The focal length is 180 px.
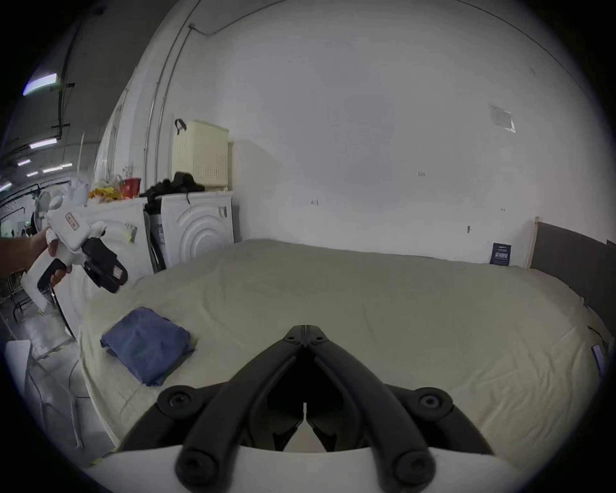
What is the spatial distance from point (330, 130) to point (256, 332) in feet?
3.683

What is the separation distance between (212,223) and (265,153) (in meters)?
0.606

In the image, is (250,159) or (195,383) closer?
(195,383)

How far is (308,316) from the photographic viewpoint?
42.1 cm

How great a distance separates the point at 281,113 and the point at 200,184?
0.741 m

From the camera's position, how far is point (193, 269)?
26.54 inches

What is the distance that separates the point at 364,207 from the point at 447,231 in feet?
1.740

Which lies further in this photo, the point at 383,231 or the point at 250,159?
the point at 250,159

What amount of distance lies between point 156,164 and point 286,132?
1280mm

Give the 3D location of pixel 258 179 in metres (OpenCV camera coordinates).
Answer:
(-0.361, -0.490, 1.240)

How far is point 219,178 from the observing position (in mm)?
1160

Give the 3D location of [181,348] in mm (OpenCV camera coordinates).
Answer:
(-245, 196, 260)

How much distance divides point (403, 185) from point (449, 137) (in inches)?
17.39

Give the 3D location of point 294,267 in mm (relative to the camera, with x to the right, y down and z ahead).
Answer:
(-56, 84, 742)

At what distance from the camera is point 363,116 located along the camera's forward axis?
88.2cm

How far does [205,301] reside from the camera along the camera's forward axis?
0.462m

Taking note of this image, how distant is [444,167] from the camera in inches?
30.96

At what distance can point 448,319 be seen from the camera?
1.185 feet

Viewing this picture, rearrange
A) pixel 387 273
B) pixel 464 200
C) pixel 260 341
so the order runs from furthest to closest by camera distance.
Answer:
1. pixel 464 200
2. pixel 387 273
3. pixel 260 341

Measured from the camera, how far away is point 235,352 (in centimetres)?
29.7

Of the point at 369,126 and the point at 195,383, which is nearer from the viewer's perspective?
the point at 195,383

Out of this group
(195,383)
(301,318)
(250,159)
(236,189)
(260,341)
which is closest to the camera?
(195,383)

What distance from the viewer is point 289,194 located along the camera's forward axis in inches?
46.49
